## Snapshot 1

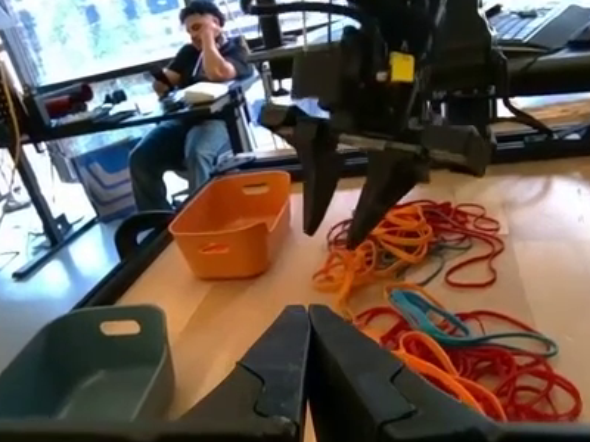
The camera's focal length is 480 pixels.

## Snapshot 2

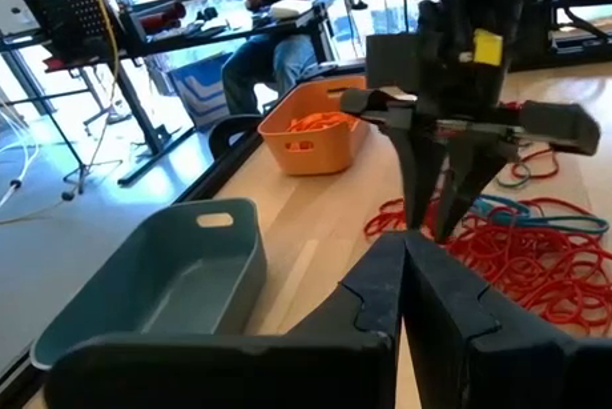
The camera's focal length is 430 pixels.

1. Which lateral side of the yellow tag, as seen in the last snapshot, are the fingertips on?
left
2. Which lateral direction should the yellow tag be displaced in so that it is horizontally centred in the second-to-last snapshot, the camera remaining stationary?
left
